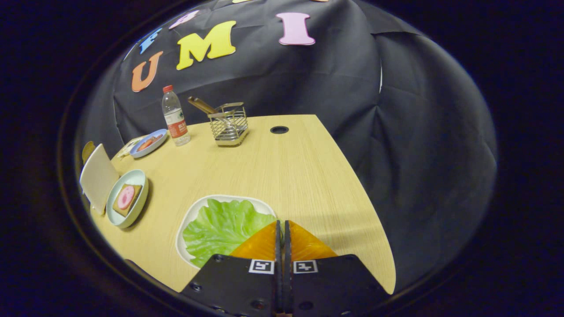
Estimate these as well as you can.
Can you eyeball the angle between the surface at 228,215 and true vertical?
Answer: Approx. 86 deg.
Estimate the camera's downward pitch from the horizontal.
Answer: Approx. 38 deg.
